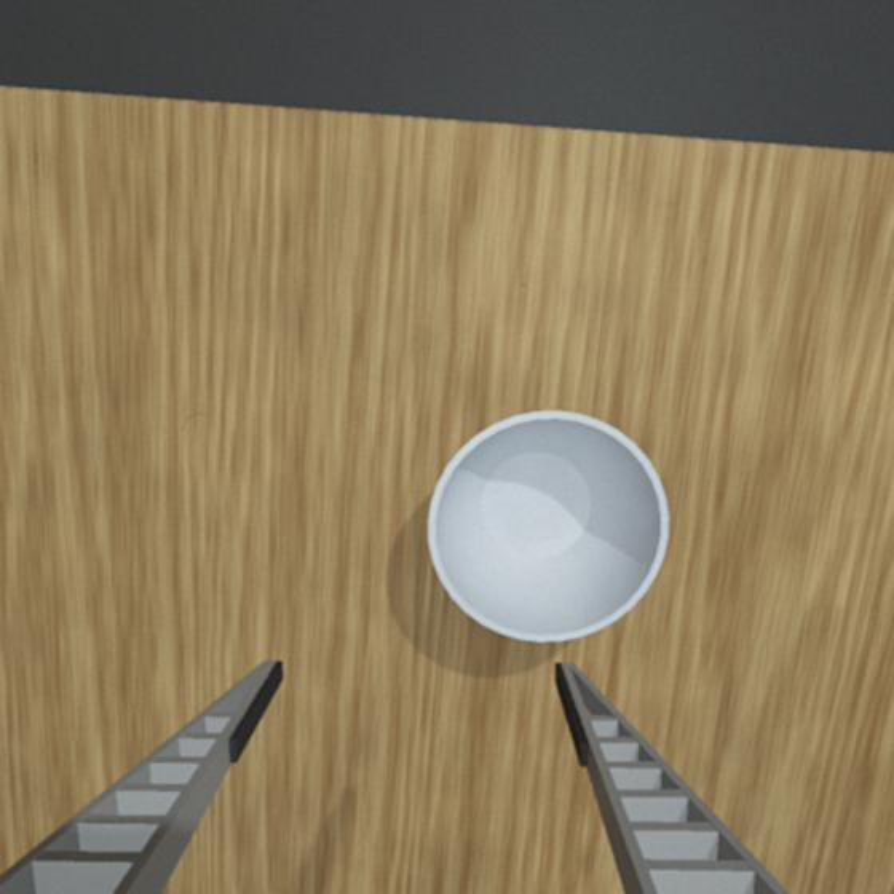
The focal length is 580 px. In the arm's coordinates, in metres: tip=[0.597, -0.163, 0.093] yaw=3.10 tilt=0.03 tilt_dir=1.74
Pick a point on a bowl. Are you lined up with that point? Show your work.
Bowl: pixel (548, 526)
Going straight down, the gripper lands at: (433, 540)
Gap right in the picture ≈ 0.054 m
Gap up in the picture ≈ -0.006 m (measured parallel to the ground, though from here the point appears above the landing spot)
Picture right, in the arm's axes = (cos(yaw), sin(yaw)) = (cos(3.10), sin(3.10)) = (-0.999, 0.042)
Picture up, in the arm's axes = (-sin(yaw), cos(yaw)) = (-0.042, -0.999)
Move = gap right * picture right + gap up * picture up = 0.054 * (-0.999, 0.042) + (-0.006) * (-0.042, -0.999) = (-0.054, 0.008) m
New position = tip + move = (0.597, -0.163) + (-0.054, 0.008) = (0.543, -0.155) m
Length of the move = sqrt((-0.054)^2 + 0.008^2) = 0.055 m
Lined up (within 0.02 m)? 0.055 >= 0.02, so no
